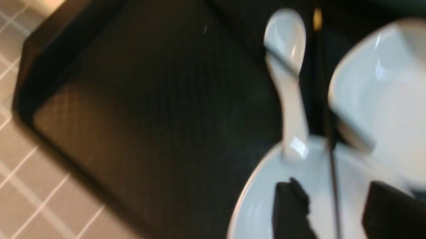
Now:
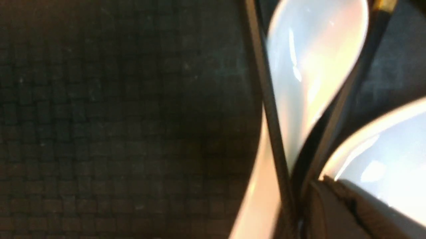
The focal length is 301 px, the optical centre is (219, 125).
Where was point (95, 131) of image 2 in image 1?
[186, 101]
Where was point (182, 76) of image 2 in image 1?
[233, 70]
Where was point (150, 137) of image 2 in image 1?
[218, 101]
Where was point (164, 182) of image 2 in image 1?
[228, 123]
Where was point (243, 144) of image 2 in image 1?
[269, 98]
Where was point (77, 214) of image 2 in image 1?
[176, 149]
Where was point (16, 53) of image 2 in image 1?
[140, 68]
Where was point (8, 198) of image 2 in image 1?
[130, 146]
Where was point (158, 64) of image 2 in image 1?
[220, 66]
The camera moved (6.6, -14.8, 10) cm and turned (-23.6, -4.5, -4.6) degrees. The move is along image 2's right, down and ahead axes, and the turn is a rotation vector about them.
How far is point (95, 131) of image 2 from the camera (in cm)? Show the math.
Match in image 1: (186, 101)
Lens distortion: small
Without the rotation = (186, 101) rotated by (23.6, 4.5, 4.6) degrees = (215, -38)
Disparity in y = -38 - 131 = -169 px
Pixels from centre = -38 - 125 = -163 px
Depth = (focal length * move down - pixels from centre * move ahead) / disparity = (301 * (-14.8) - (-163) * 10) / (-169) = (-4454.8 - (-1630)) / (-169) = -2824.8 / (-169) = 16.7 cm
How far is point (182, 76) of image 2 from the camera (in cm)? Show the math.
Match in image 1: (233, 70)
Lens distortion: small
Without the rotation = (233, 70) rotated by (23.6, 4.5, 4.6) degrees = (273, -76)
Disparity in y = -76 - 76 = -152 px
Pixels from centre = -76 - 125 = -201 px
Depth = (focal length * move down - pixels from centre * move ahead) / disparity = (301 * (-14.8) - (-201) * 10) / (-152) = (-4454.8 - (-2010)) / (-152) = -2444.8 / (-152) = 16.1 cm
